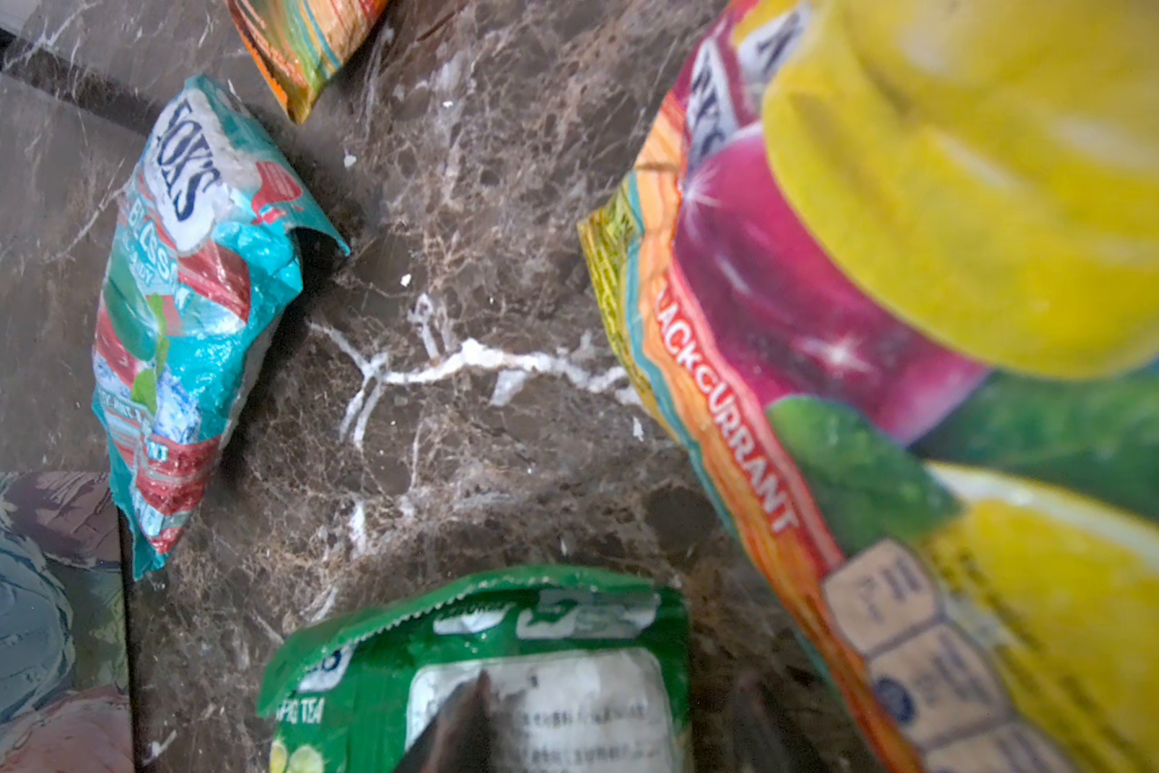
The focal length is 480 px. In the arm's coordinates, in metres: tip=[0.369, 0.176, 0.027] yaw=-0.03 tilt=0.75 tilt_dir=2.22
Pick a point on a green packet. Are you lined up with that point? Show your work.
Green packet: pixel (576, 639)
Where the gripper would land if lowered vertically: (605, 705)
Gap right in the picture ~ -0.002 m
Gap up in the picture ~ 0.014 m
Picture right, in the arm's axes = (cos(yaw), sin(yaw)) = (cos(-0.03), sin(-0.03)) = (1.000, -0.030)
Picture up, in the arm's axes = (-sin(yaw), cos(yaw)) = (0.030, 1.000)
Move = gap right * picture right + gap up * picture up = -0.002 * (1.000, -0.030) + 0.014 * (0.030, 1.000) = (-0.002, 0.014) m
Goal = tip + move = (0.369, 0.176) + (-0.002, 0.014) = (0.367, 0.190) m
Length of the move = sqrt((-0.002)**2 + 0.014**2) = 0.014 m
Lined up (within 0.02 m)? 0.014 < 0.02, so yes
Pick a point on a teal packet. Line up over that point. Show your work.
Teal packet: pixel (200, 284)
Where the gripper would land if lowered vertically: (605, 705)
Gap right in the picture ~ -0.134 m
Gap up in the picture ~ 0.099 m
Picture right, in the arm's axes = (cos(yaw), sin(yaw)) = (cos(-0.03), sin(-0.03)) = (1.000, -0.030)
Picture up, in the arm's axes = (-sin(yaw), cos(yaw)) = (0.030, 1.000)
Move = gap right * picture right + gap up * picture up = -0.134 * (1.000, -0.030) + 0.099 * (0.030, 1.000) = (-0.131, 0.103) m
Goal = tip + move = (0.369, 0.176) + (-0.131, 0.103) = (0.238, 0.279) m
Length of the move = sqrt((-0.131)**2 + 0.103**2) = 0.167 m
Lined up before moving (within 0.02 m)? 0.167 >= 0.02, so no
